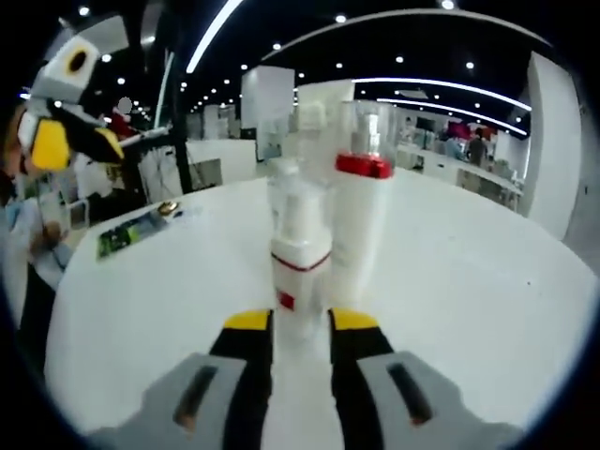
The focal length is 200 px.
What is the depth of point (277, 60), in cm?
348.6
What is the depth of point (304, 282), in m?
0.10
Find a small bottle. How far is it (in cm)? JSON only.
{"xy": [301, 244], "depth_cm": 8.9}
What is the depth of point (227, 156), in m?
1.80
